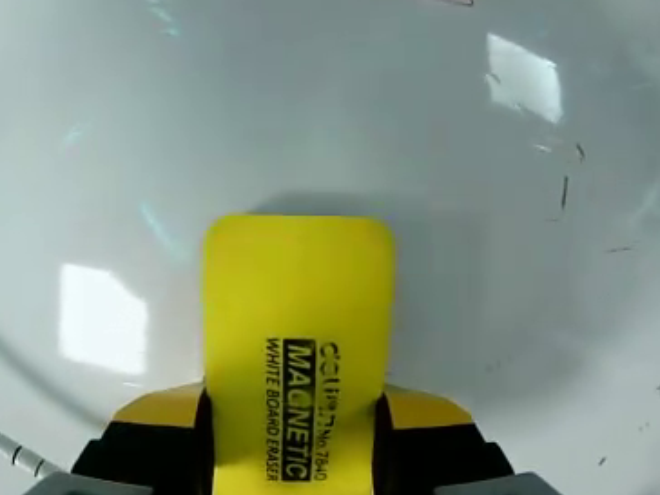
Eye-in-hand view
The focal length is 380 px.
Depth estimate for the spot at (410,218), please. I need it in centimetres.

12.5 cm

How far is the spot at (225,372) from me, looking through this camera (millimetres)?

88 mm

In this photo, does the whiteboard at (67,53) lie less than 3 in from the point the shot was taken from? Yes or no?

no

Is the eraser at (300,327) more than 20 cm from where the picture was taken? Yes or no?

no

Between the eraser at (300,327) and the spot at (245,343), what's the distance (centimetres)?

1.4 cm

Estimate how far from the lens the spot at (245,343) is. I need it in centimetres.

8.8 cm

